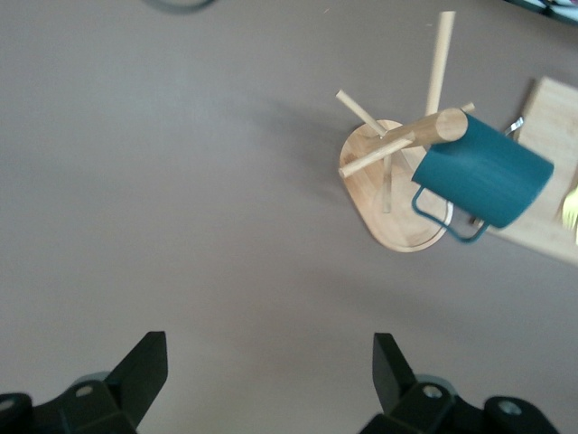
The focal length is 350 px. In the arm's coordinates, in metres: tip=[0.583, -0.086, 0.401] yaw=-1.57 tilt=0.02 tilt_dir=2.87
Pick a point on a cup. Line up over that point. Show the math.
Cup: at (484, 172)
Where the gripper would land: (287, 231)
Gap right in the picture ≈ 0.172 m
Gap up in the picture ≈ 0.086 m
Picture right, in the arm's axes = (cos(yaw), sin(yaw)) = (cos(-1.57), sin(-1.57)) = (0.001, -1.000)
Picture up, in the arm's axes = (-sin(yaw), cos(yaw)) = (1.000, 0.001)
Move = gap right × picture right + gap up × picture up = 0.172 × (0.001, -1.000) + 0.086 × (1.000, 0.001) = (0.086, -0.172) m
New position = tip + move = (0.583, -0.086) + (0.086, -0.172) = (0.669, -0.258) m
Length of the move = √(0.086² + (-0.172)²) = 0.192 m
Lined up to begin with (within 0.02 m)? 0.192 ≥ 0.02, so no
